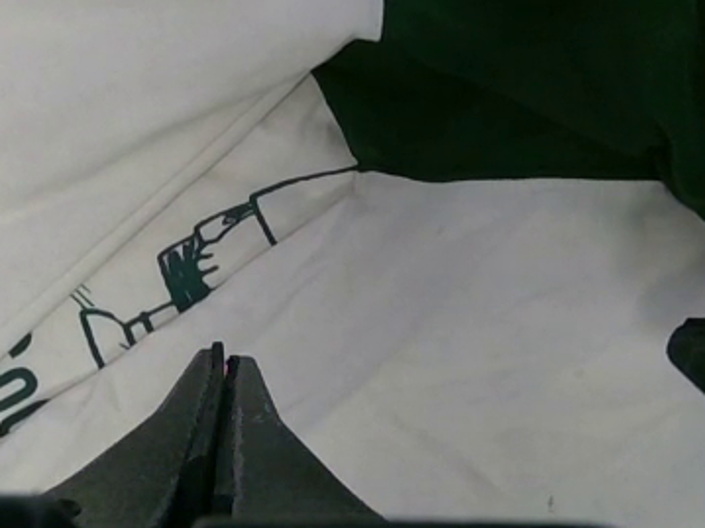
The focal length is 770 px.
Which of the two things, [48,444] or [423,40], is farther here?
[48,444]

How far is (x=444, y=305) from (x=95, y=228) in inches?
4.60

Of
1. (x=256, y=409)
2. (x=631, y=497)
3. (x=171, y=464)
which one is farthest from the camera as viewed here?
(x=631, y=497)

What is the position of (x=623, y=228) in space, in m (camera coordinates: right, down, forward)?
(0.089, -0.012, 0.268)

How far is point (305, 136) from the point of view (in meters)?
0.245

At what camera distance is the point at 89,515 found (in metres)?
0.069

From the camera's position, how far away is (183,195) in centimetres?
24.3

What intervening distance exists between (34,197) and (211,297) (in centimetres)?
6.4

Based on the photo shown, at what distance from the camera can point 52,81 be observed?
0.221 metres

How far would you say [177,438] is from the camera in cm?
9.6

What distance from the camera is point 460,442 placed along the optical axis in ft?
0.904

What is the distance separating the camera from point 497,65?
8.83 inches

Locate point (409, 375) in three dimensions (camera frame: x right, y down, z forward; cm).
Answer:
(1.9, 3.8, 26.6)

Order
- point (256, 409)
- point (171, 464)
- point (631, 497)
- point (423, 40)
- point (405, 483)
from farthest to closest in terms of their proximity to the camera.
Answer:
point (631, 497) > point (405, 483) > point (423, 40) > point (256, 409) > point (171, 464)

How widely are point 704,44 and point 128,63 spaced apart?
0.531 ft

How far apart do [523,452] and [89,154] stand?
0.595ft

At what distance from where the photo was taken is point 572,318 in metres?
0.273

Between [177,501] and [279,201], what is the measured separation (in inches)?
7.07

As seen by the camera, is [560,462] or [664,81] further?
[560,462]

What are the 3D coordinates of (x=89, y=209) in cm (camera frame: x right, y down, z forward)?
(-8.2, -1.7, 23.1)

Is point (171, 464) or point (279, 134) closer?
point (171, 464)

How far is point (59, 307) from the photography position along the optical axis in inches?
9.55
